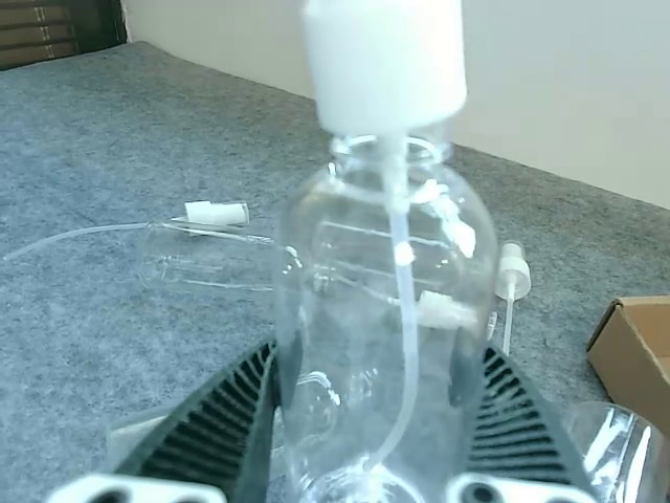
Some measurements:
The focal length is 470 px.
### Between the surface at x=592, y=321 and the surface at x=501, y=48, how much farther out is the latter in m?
The surface at x=501, y=48 sits deeper in the scene than the surface at x=592, y=321, by 0.126m.

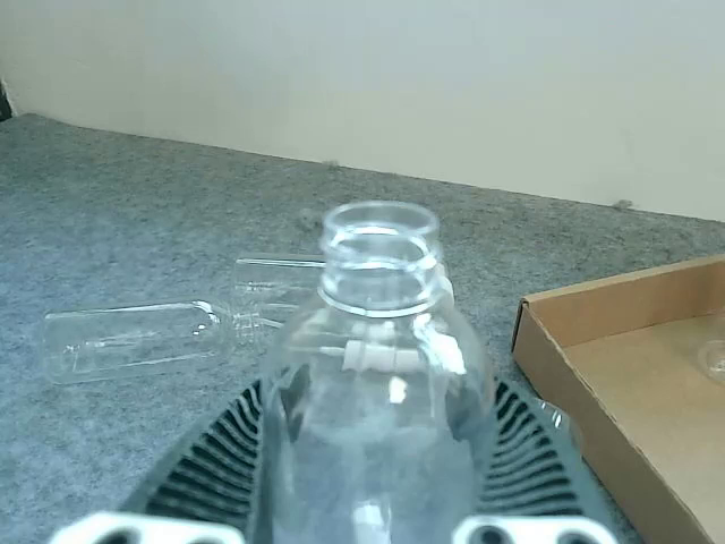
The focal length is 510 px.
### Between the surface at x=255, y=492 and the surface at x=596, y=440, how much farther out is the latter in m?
The surface at x=596, y=440 sits deeper in the scene than the surface at x=255, y=492, by 0.119m.

